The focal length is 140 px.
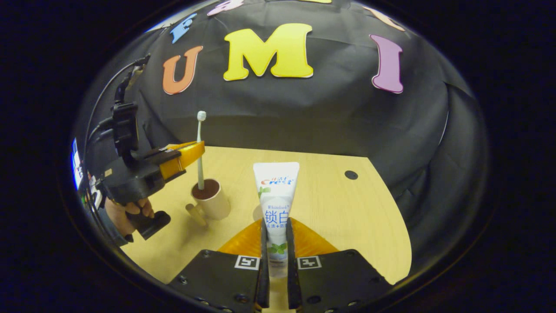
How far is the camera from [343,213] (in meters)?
0.35

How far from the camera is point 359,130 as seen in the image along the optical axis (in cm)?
48.8

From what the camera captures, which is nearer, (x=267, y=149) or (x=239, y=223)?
(x=239, y=223)

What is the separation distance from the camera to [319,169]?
1.743ft

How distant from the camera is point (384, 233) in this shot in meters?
0.26

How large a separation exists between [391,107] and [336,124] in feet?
0.87

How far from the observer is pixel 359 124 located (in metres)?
0.47

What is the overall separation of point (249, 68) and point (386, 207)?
0.79 metres

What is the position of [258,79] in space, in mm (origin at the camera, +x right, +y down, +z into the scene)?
(-81, -366, 463)

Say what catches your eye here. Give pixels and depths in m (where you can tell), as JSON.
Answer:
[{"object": "toothpaste", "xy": [276, 204], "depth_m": 0.122}, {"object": "cup", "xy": [211, 199]}, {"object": "toothbrush", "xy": [201, 174]}]

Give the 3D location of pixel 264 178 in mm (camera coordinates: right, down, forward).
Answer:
(-14, 21, 134)

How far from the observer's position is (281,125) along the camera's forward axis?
0.56 meters

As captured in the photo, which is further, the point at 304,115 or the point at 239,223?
the point at 304,115

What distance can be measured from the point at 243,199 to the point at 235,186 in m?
0.07

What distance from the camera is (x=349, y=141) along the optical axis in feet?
1.75

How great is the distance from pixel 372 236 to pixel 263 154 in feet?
1.83

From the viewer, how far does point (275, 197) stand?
12.5 centimetres
